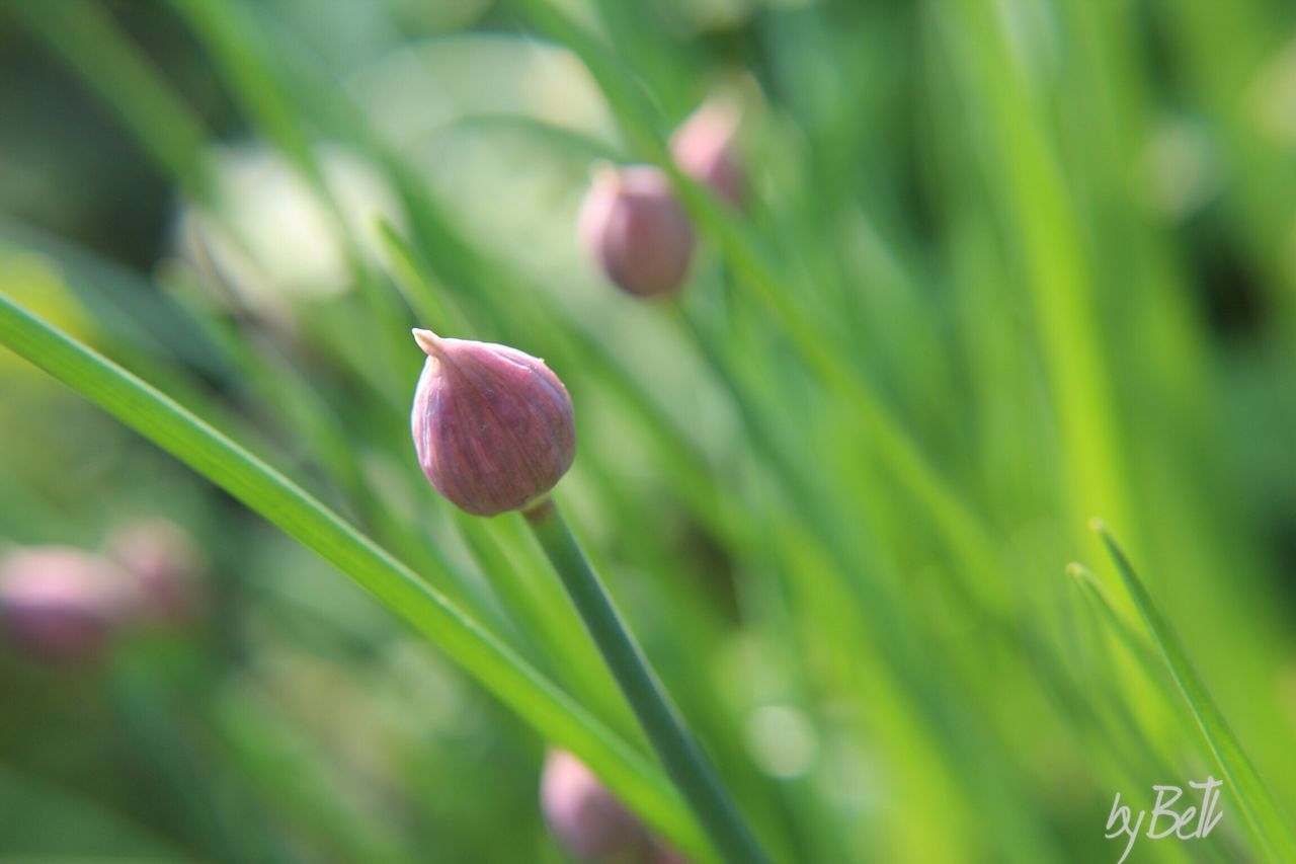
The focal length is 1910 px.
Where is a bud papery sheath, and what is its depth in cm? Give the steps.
Location: (490, 424)
Opposite edges: (425, 329), (536, 502)
Apparent size = √((536 - 425)² + (502 - 329)²) = 206 px
Real size ≈ 1.4 cm
Distance = focal length × real size / apparent size = 1910 × 1.4 / 206 = 13.0 cm
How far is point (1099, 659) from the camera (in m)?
0.170
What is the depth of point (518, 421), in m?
0.131
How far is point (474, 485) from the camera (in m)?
0.129
